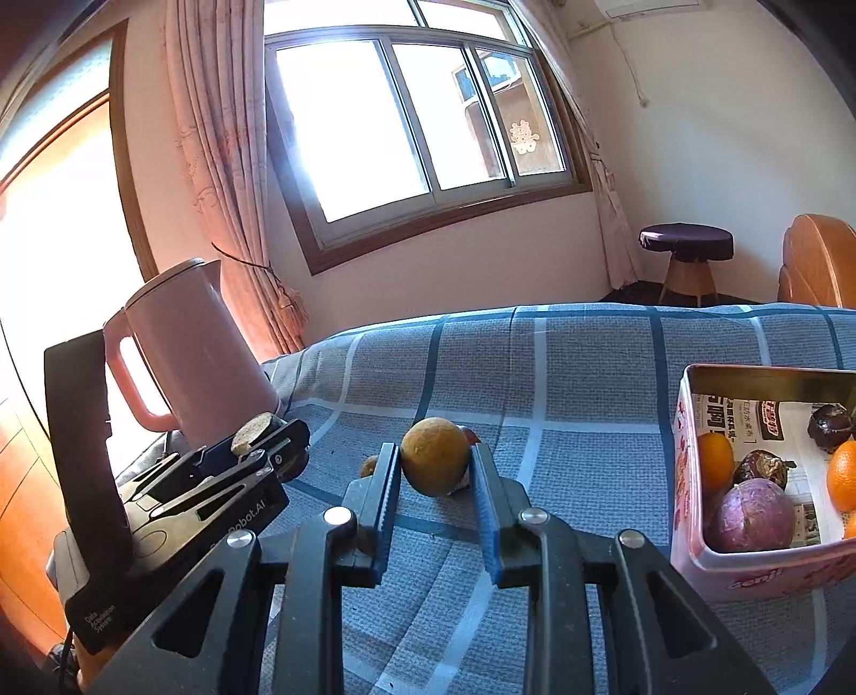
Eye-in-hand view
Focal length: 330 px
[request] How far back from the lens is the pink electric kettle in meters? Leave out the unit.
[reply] 0.276
